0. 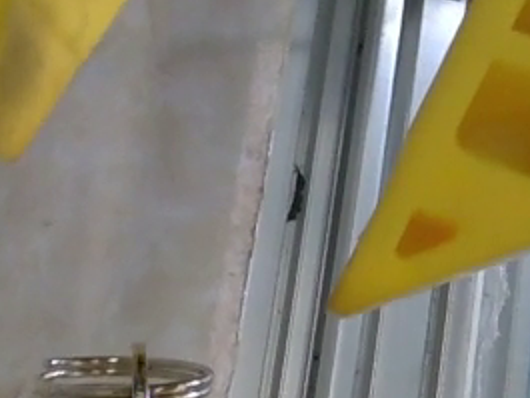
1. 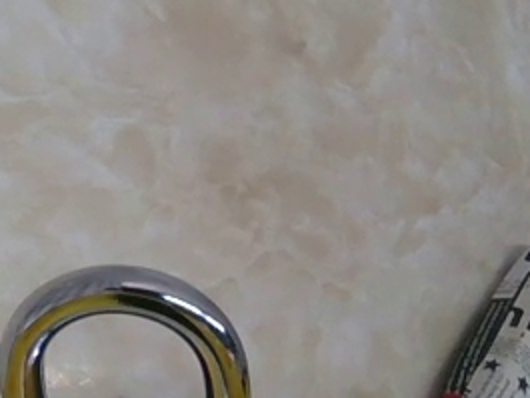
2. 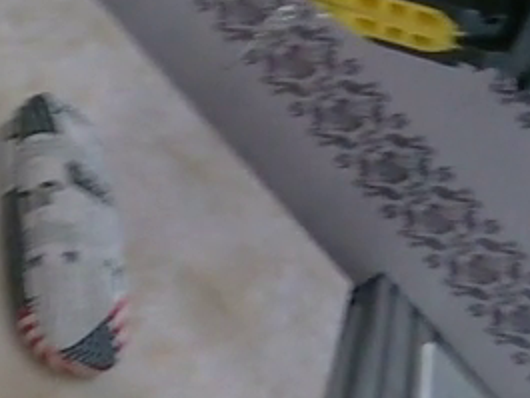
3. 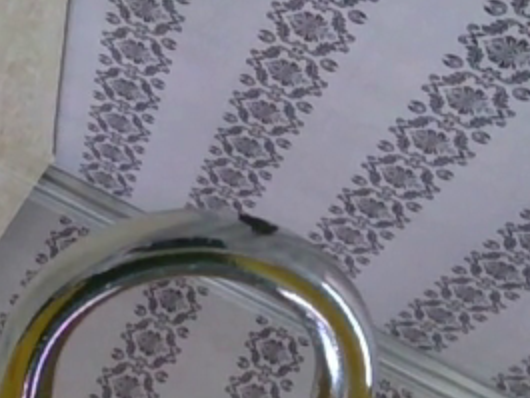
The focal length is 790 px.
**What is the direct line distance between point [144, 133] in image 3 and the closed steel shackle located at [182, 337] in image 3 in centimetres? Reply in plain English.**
Between point [144, 133] in image 3 and the closed steel shackle located at [182, 337] in image 3, the distance is 25.4 cm.

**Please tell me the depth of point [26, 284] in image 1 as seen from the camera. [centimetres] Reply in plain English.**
Point [26, 284] in image 1 appears at a camera distance of 26.8 cm.

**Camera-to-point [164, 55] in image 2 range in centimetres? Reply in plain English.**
Relative to the camera, point [164, 55] in image 2 sits at a depth of 67.8 cm.

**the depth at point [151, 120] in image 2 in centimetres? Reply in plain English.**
Point [151, 120] in image 2 lies at roughly 56.9 cm from the camera.

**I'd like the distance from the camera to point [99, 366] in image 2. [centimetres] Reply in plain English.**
The z-distance from the camera to point [99, 366] in image 2 is 36.2 cm.

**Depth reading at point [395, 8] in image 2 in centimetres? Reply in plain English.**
The depth of point [395, 8] in image 2 is 30.8 cm.

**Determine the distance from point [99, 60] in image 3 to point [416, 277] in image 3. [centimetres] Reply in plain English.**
The segment joining point [99, 60] in image 3 and point [416, 277] in image 3 has a length of 39.4 cm.

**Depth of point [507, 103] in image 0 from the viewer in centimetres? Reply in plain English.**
Seen from the camera, point [507, 103] in image 0 lies at a depth of 8.9 cm.

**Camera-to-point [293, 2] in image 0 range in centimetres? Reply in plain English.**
From the look of it, point [293, 2] in image 0 is 32.5 cm from the camera.

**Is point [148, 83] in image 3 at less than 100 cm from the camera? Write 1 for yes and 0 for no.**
1

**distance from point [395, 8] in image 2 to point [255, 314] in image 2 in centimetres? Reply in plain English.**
The distance separating point [395, 8] in image 2 and point [255, 314] in image 2 is roughly 27.2 cm.

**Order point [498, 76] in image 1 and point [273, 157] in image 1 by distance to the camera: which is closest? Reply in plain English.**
Of the two, point [498, 76] in image 1 and point [273, 157] in image 1, the one nearest the camera is point [273, 157] in image 1.

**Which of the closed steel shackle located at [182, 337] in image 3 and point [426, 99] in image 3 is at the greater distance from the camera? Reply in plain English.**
Of the pair the closed steel shackle located at [182, 337] in image 3 and point [426, 99] in image 3, the one farther out is the closed steel shackle located at [182, 337] in image 3.

